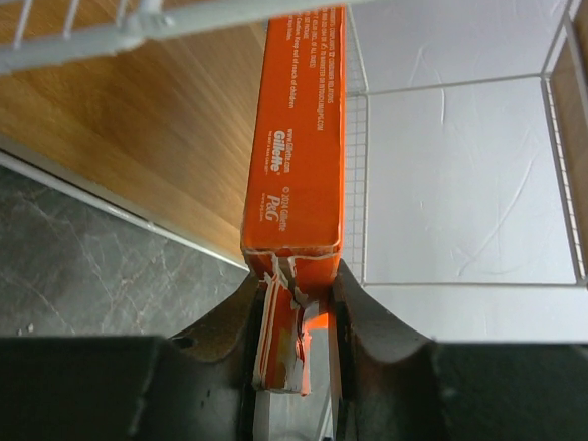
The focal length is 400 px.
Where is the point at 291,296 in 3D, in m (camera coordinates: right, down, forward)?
(-0.001, 0.022, 0.112)

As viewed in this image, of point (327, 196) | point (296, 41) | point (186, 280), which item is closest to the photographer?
point (327, 196)

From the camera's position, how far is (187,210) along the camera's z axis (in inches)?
8.07

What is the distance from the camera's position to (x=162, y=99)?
0.19 meters

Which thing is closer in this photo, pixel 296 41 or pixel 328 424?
pixel 296 41

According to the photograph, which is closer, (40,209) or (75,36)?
(75,36)

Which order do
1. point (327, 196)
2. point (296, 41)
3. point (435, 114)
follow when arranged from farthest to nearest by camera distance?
point (435, 114) → point (296, 41) → point (327, 196)

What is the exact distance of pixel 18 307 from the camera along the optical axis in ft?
0.43

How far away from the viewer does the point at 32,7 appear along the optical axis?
0.12 meters

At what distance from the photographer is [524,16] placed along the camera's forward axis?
17.25 inches

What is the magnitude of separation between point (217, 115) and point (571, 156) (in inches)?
10.77

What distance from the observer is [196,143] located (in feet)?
0.70

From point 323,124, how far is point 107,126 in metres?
0.10

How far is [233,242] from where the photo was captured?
255 mm

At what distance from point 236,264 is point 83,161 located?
15.5 centimetres

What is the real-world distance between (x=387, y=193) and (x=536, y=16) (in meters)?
0.28

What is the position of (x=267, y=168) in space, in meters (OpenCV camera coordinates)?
(-0.006, -0.013, 0.098)

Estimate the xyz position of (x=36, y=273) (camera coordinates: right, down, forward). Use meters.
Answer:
(-0.090, 0.019, 0.139)

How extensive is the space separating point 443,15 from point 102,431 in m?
0.54

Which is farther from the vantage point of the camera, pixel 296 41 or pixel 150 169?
pixel 150 169

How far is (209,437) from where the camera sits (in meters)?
0.05

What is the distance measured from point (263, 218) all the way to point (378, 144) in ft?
1.57

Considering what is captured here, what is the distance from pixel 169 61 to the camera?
0.19 metres
